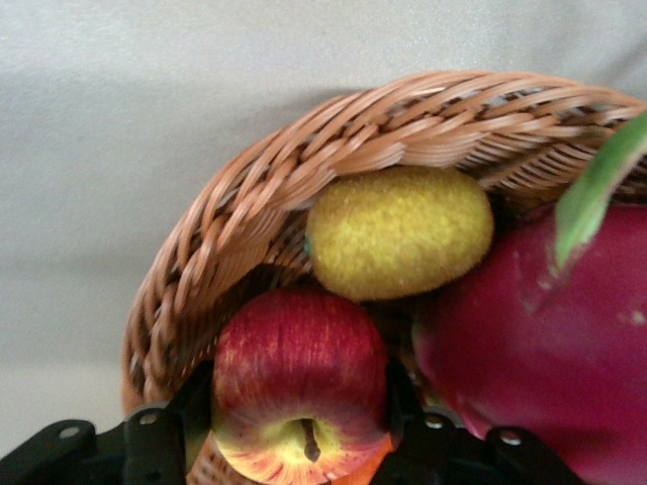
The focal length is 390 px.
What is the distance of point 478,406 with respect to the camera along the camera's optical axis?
0.427 feet

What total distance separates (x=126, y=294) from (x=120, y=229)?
36mm

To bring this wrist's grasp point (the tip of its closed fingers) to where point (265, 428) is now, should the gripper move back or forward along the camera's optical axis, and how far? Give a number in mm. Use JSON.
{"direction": "back", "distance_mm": 30}

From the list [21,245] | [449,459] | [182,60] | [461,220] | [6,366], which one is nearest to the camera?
[449,459]

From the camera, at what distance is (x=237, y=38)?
160 mm

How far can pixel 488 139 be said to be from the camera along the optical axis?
13.0 centimetres

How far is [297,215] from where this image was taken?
0.172m

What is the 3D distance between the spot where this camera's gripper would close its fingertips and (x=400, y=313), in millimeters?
56

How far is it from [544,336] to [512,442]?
3.2cm

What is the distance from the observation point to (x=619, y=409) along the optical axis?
0.101 metres

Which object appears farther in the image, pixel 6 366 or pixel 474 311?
pixel 6 366

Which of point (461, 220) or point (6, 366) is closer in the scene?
point (461, 220)

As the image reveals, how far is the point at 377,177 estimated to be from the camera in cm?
13.0

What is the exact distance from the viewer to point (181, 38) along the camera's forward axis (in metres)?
0.159

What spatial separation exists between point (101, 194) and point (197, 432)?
11.7 centimetres

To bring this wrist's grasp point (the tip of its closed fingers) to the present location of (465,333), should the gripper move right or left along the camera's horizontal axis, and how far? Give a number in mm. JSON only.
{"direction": "right", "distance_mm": 58}

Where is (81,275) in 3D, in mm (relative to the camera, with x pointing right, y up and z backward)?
(-123, -14, -195)

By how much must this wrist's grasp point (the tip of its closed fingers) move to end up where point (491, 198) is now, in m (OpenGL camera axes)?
(0.084, 0.084, -0.010)

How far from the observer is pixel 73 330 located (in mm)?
207

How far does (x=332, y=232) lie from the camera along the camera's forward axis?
0.421 feet

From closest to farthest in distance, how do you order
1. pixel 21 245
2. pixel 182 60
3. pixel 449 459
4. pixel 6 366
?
1. pixel 449 459
2. pixel 182 60
3. pixel 21 245
4. pixel 6 366

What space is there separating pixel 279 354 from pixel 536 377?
79 mm

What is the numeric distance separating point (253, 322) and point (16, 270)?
138mm

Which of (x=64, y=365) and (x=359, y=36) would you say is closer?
(x=359, y=36)

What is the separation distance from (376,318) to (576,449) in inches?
3.45

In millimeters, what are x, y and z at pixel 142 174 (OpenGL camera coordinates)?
(-84, 33, -178)

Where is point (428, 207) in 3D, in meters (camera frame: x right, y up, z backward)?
(0.032, 0.012, -0.124)
